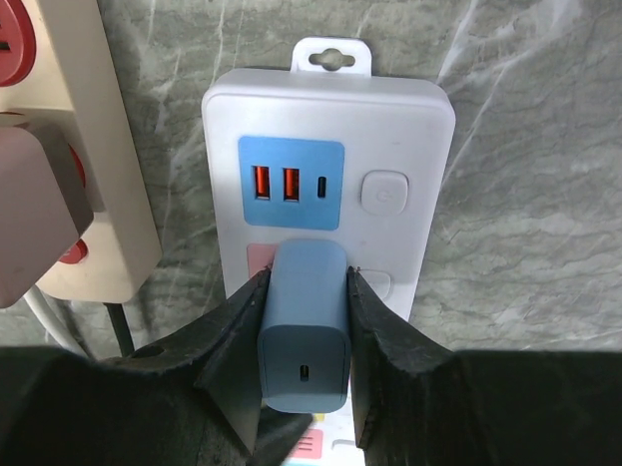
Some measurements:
Input: the camera and the spot at pixel 399,250 more than 60 millimeters apart?
Output: yes
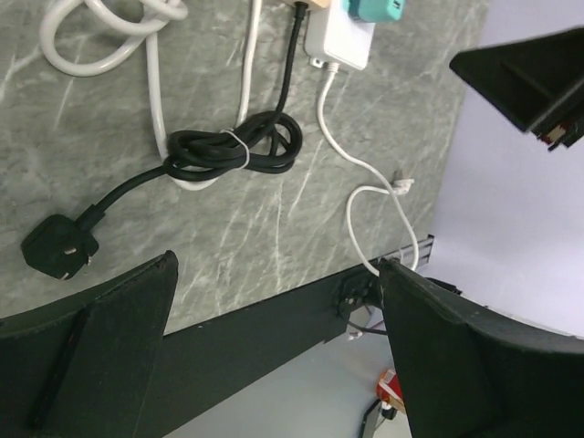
Input: the camera and the spot at pixel 94,213 more than 100 millimeters apart?
Output: yes
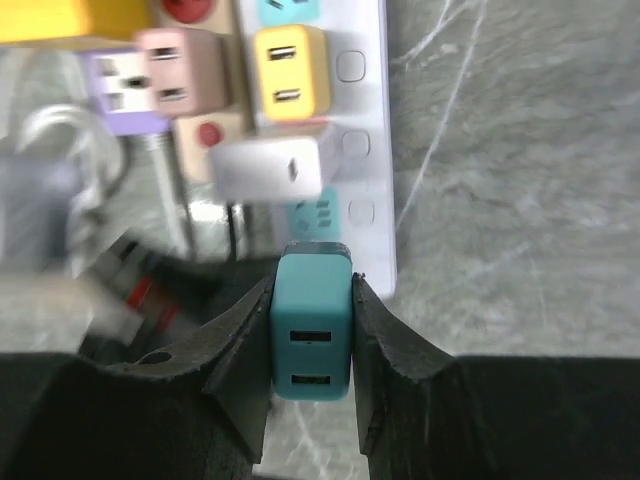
Input: the camera and the spot at pixel 237,217 more than 210 millimeters apart?
Output: yes
